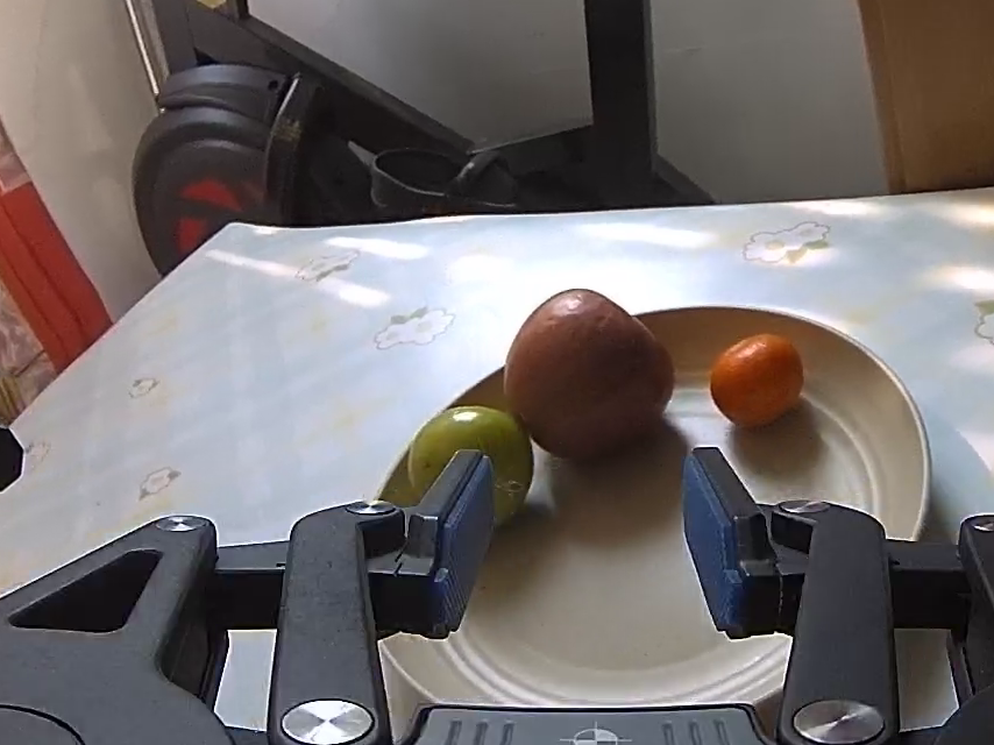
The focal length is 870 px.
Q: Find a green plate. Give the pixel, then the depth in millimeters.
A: Not in view
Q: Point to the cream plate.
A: (813, 441)
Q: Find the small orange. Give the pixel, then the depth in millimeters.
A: (757, 380), 303mm
